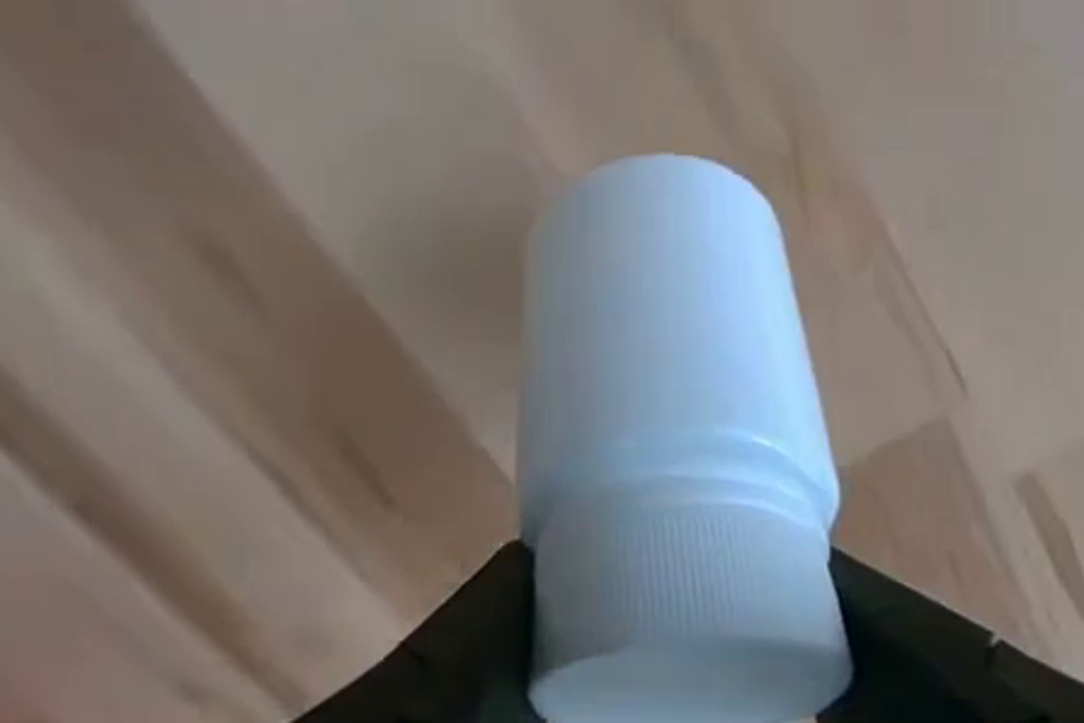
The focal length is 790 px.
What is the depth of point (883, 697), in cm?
7.7
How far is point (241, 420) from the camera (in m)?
0.159
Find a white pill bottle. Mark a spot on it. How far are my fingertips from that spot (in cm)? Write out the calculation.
Where the fingertips would meet: at (682, 573), depth ≈ 10.9 cm
White pill bottle: at (675, 450), depth ≈ 8.4 cm
Forward = object depth − fingertip depth = 8.4 − 10.9 = -2.5 cm
Right of the fingertips ≈ -0.3 cm
Down from the fingertips ≈ -1.7 cm
Distance = √(forward² + right² + down²) = √((-2.5)² + (-0.3)² + (-1.7)²) = 3.0 cm
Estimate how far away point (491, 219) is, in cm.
14.0
